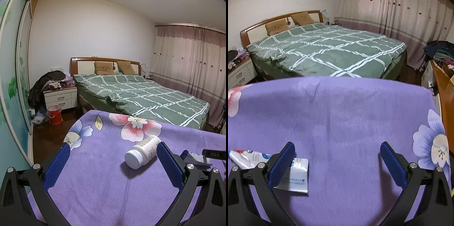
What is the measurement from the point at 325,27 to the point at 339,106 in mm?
2271

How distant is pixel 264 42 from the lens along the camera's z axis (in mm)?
1057

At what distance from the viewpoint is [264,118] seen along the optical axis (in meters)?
0.136

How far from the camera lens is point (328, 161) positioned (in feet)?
0.363

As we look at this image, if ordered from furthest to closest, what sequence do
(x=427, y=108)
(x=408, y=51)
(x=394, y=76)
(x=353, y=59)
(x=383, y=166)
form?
(x=408, y=51)
(x=394, y=76)
(x=353, y=59)
(x=427, y=108)
(x=383, y=166)

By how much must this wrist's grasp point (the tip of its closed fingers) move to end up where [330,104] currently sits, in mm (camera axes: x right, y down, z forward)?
(-10, -49, 18)

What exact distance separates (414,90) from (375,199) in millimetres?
191

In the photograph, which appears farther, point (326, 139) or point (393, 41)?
point (393, 41)

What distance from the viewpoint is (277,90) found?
148 millimetres

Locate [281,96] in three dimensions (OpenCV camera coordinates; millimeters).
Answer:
(-91, -25, 145)

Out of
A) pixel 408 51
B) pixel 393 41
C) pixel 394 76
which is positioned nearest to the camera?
pixel 394 76

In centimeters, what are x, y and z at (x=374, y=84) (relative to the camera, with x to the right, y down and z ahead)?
(5.7, -4.8, 17.0)

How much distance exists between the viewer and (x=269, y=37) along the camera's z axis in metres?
1.136

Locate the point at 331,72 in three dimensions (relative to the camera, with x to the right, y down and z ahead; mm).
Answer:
(-46, -207, 514)

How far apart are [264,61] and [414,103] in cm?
125.5

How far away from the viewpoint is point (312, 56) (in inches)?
25.46

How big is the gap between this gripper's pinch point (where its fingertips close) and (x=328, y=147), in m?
0.014

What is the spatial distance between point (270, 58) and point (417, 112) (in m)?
1.092

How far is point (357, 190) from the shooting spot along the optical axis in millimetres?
93

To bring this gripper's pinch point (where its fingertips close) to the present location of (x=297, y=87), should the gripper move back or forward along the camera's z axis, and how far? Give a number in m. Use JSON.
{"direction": "forward", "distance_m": 0.022}

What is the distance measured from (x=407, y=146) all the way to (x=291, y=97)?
0.181m

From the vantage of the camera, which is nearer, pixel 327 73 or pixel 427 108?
pixel 427 108

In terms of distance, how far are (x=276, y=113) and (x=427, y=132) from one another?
24.0 cm

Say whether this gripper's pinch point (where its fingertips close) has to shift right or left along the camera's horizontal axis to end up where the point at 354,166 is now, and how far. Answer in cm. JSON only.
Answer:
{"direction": "right", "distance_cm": 1.9}

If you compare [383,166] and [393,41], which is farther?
[393,41]

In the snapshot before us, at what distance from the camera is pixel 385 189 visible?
0.092 meters

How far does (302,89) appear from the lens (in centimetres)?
15.0
